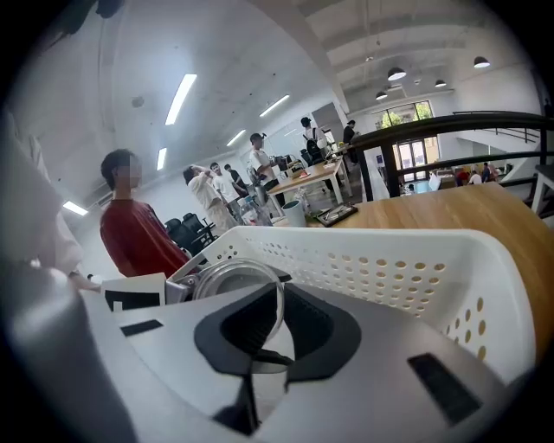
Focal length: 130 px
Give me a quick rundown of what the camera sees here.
A gripper is at a wooden table, reaching over a white plastic basket with holes in its sides. Several people stand around a bright indoor space, including one in a red shirt on the left. There are tables, dark chairs, a black railing and a window in the background.
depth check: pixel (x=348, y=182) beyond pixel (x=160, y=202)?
no
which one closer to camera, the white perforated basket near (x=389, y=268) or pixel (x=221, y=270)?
the white perforated basket near (x=389, y=268)
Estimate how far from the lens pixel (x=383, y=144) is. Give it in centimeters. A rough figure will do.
50 cm
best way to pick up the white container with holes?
Grip it by the rim and keep it level.
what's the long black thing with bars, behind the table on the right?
a railing
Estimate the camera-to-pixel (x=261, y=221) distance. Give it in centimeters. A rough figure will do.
52 cm
